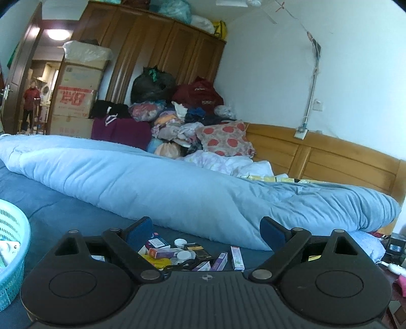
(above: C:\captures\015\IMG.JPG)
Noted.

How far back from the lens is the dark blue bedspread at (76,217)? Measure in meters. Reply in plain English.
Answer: Approximately 0.5 m.
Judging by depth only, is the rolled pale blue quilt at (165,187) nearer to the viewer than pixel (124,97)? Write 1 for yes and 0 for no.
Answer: 1
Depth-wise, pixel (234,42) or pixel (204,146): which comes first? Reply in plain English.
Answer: The nearer one is pixel (204,146).
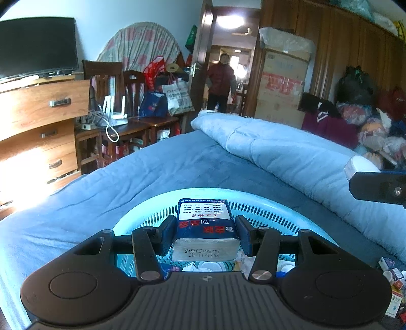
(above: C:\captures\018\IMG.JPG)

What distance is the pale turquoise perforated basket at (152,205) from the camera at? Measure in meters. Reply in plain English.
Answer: Looks like 0.3 m.
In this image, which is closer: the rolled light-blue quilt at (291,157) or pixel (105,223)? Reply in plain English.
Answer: Pixel (105,223) is closer to the camera.
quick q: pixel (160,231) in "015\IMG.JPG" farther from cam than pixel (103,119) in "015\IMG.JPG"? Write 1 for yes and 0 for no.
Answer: 0
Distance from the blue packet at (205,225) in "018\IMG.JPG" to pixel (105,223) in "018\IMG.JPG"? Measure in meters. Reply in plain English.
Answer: 0.3 m
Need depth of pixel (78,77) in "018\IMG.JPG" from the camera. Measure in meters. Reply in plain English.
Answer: It's about 1.1 m away.
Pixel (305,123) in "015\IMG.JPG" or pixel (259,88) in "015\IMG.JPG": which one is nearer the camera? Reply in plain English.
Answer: Pixel (305,123) in "015\IMG.JPG", I think.
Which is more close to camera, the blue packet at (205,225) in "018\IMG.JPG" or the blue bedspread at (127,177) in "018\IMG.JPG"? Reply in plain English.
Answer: The nearer one is the blue packet.
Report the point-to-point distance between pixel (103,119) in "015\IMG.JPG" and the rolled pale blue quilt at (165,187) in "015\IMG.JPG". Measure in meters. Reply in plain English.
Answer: ~1.2 m
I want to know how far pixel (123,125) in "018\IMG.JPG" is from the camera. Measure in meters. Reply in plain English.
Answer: Maybe 1.4 m.
